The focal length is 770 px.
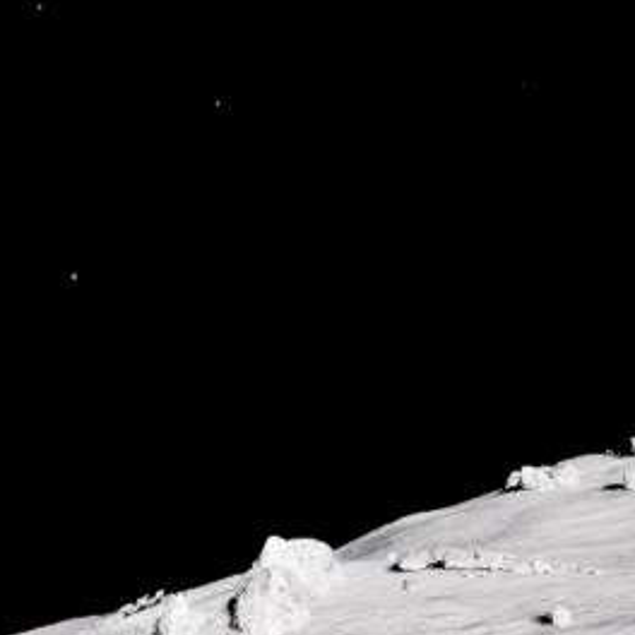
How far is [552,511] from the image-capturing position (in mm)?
56542

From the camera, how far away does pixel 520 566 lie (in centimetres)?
2725

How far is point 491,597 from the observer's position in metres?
24.2

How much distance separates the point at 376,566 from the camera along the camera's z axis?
30652 mm

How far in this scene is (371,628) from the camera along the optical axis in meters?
22.7

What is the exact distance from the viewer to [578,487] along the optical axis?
74687 millimetres

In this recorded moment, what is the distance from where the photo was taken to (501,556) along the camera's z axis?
1149 inches

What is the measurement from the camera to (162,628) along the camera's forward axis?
20.6 metres

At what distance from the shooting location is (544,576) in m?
26.7
